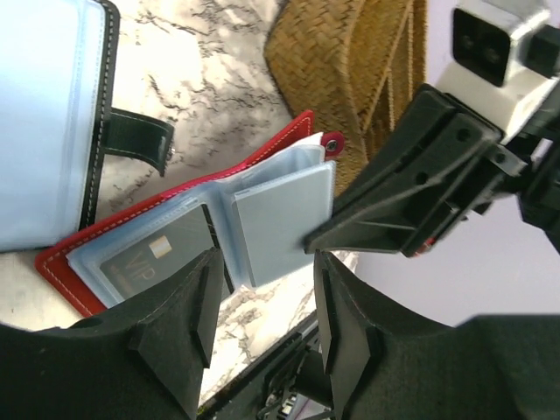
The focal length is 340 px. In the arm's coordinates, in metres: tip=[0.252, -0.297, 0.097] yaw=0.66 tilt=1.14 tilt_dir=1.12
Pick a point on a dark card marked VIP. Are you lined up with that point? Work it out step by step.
Dark card marked VIP: at (153, 255)
Where the gripper would land if lowered straight down: (181, 232)
Error right in the image ≈ -0.013 m
Error up in the image ≈ -0.007 m
Image right, in the arm's axes = (cos(yaw), sin(yaw)) = (cos(0.66), sin(0.66)) = (0.790, 0.613)
Image up, in the arm's axes = (-sin(yaw), cos(yaw)) = (-0.613, 0.790)
Move = error right × image right + error up × image up = -0.013 × (0.790, 0.613) + (-0.007) × (-0.613, 0.790) = (-0.006, -0.013) m
Goal = tip + move = (0.252, -0.297) + (-0.006, -0.013) = (0.246, -0.310) m
Length of the move = √((-0.006)² + (-0.013)²) = 0.014 m
Lined up (within 0.02 m)? 0.014 < 0.02, so yes
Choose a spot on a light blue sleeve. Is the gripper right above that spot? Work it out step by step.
Light blue sleeve: at (52, 114)
Where the gripper would land if lowered straight down: (181, 232)
Error right in the image ≈ -0.033 m
Error up in the image ≈ 0.061 m
Image right, in the arm's axes = (cos(yaw), sin(yaw)) = (cos(0.66), sin(0.66)) = (0.790, 0.613)
Image up, in the arm's axes = (-sin(yaw), cos(yaw)) = (-0.613, 0.790)
Move = error right × image right + error up × image up = -0.033 × (0.790, 0.613) + 0.061 × (-0.613, 0.790) = (-0.063, 0.028) m
Goal = tip + move = (0.252, -0.297) + (-0.063, 0.028) = (0.189, -0.269) m
Length of the move = √((-0.063)² + 0.028²) = 0.069 m
Lined up (within 0.02 m)? 0.069 ≥ 0.02, so no
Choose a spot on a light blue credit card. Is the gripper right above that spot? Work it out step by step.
Light blue credit card: at (282, 223)
Where the gripper would land if lowered straight down: (181, 232)
Error right in the image ≈ 0.043 m
Error up in the image ≈ -0.007 m (measured parallel to the ground, though from here the point appears above the landing spot)
Image right, in the arm's axes = (cos(yaw), sin(yaw)) = (cos(0.66), sin(0.66)) = (0.790, 0.613)
Image up, in the arm's axes = (-sin(yaw), cos(yaw)) = (-0.613, 0.790)
Move = error right × image right + error up × image up = 0.043 × (0.790, 0.613) + (-0.007) × (-0.613, 0.790) = (0.038, 0.021) m
Goal = tip + move = (0.252, -0.297) + (0.038, 0.021) = (0.290, -0.276) m
Length of the move = √(0.038² + 0.021²) = 0.043 m
Lined up (within 0.02 m)? 0.043 ≥ 0.02, so no
